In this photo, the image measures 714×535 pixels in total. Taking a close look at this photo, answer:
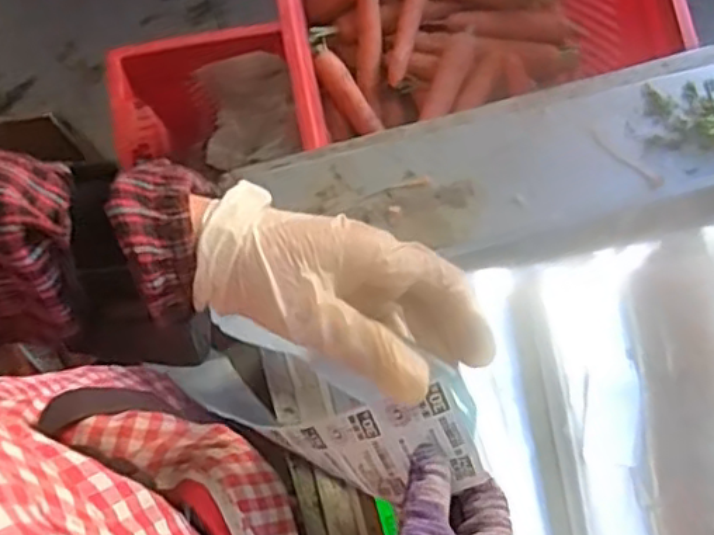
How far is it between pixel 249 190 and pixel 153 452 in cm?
18.3

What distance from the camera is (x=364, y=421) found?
41.7 centimetres

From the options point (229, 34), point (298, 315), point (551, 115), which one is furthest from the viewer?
point (229, 34)

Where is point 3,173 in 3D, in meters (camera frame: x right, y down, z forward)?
(-0.146, -0.038, 0.338)

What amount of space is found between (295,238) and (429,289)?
67 mm

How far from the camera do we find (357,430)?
16.52 inches

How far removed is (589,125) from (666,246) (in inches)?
6.71

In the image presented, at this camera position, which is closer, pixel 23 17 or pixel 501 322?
pixel 501 322

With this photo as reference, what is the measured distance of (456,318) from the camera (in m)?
0.38

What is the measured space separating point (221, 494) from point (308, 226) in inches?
6.54

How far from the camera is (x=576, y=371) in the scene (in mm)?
465

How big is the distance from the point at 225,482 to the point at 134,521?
0.11 m

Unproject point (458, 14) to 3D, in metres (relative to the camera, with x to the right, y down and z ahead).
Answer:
(0.132, -0.322, 1.034)

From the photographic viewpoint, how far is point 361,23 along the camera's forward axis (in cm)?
100.6

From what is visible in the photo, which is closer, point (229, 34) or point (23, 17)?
point (229, 34)

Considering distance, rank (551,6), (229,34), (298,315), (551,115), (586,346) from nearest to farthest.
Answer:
(298,315)
(586,346)
(551,115)
(551,6)
(229,34)

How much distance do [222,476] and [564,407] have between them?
0.20 meters

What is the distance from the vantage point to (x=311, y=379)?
1.876ft

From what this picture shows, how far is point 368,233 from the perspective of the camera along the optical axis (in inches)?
14.24

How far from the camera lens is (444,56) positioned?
3.357ft

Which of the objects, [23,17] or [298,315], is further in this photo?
[23,17]

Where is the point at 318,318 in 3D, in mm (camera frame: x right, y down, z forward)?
(-17, 23, 346)

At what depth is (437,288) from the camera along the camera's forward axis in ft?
1.21
